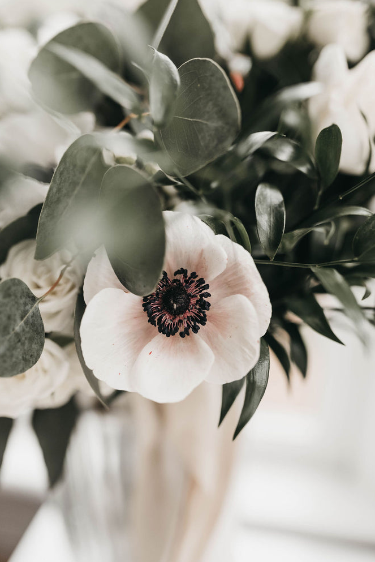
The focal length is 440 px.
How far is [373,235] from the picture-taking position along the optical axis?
0.28 meters

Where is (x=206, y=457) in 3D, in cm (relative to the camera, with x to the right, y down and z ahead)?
(2, 21, 53)

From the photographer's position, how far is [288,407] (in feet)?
3.26

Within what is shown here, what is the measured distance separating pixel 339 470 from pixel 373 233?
811 mm

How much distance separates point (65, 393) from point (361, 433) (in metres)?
0.69

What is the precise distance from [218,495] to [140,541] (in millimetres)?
153

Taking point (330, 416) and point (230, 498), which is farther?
point (330, 416)

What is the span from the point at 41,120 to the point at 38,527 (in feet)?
1.97

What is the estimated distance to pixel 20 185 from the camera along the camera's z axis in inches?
12.2

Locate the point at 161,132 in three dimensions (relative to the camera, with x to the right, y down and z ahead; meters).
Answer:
(-0.01, -0.08, 0.24)

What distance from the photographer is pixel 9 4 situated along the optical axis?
627mm

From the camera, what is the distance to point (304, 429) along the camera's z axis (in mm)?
965

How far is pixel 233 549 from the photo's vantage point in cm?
69

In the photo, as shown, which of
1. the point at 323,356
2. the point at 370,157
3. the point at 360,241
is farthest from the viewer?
the point at 323,356

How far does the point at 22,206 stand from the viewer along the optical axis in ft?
1.04

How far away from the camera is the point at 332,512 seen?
856mm

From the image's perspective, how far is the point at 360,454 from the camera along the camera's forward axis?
2.93 ft

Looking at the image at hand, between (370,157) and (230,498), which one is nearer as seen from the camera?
(370,157)

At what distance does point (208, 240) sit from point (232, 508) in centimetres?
51

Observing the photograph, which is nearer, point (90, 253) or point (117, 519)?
point (90, 253)

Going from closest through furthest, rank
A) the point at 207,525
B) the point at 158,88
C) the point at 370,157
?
the point at 158,88 → the point at 370,157 → the point at 207,525

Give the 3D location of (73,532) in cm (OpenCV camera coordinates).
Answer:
(-17, 37, 64)

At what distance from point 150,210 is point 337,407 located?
0.83 metres
